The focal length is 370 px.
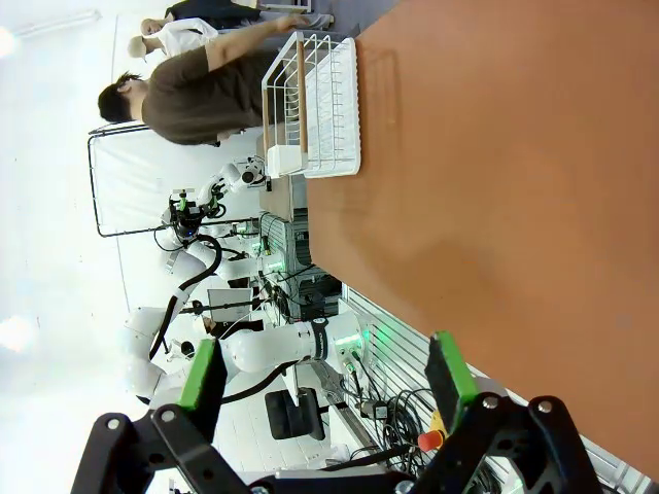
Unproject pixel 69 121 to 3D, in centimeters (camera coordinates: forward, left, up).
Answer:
(314.7, 279.9, 142.3)

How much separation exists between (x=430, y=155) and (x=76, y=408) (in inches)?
166.42

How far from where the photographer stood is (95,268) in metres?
3.332

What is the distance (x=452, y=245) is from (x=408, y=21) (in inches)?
16.35

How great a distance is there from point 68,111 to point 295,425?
3891 millimetres

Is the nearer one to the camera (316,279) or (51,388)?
(316,279)

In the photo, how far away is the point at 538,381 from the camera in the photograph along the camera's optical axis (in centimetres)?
37.4

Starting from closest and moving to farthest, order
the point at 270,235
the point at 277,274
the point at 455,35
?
the point at 455,35 < the point at 277,274 < the point at 270,235

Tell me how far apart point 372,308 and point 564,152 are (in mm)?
749

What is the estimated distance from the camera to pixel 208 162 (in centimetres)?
321.2

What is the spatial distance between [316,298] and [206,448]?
229.1 cm

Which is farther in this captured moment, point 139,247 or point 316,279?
point 139,247

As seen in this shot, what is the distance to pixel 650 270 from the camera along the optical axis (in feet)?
0.788

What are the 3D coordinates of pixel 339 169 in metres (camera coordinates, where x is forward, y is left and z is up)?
(0.877, -0.022, 0.203)

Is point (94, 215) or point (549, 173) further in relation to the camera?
point (94, 215)

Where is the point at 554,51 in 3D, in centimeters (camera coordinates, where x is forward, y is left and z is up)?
(30.9, -24.2, 21.8)

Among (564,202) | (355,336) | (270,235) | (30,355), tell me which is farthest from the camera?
(30,355)

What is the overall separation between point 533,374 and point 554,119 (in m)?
0.290

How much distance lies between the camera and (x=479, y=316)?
482mm

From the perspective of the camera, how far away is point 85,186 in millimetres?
3256

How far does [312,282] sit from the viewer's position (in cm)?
230.4

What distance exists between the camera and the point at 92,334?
3359 mm

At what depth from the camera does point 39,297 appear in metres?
3.126
